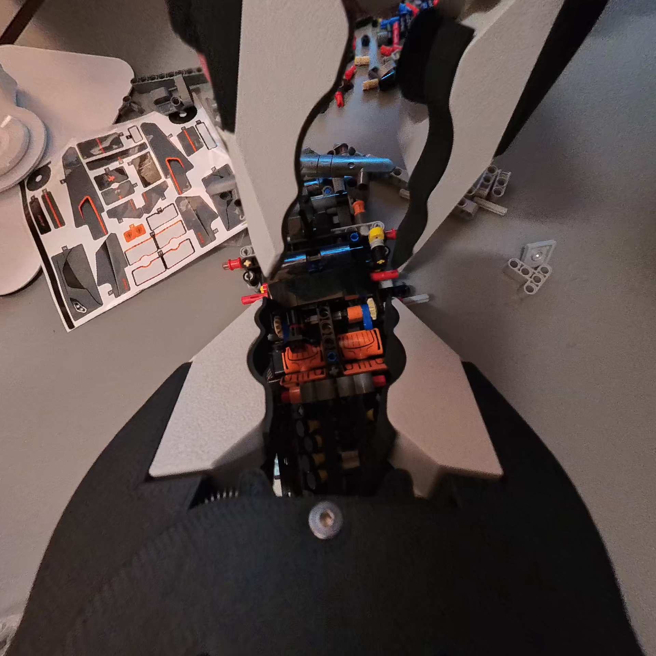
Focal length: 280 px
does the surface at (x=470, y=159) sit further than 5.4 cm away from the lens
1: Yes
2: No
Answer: 1
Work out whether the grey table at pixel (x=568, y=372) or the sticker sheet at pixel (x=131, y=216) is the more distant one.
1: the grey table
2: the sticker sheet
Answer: 2
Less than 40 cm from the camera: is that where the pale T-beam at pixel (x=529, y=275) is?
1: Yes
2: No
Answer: 1
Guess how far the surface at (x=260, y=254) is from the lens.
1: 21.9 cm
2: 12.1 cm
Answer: 2
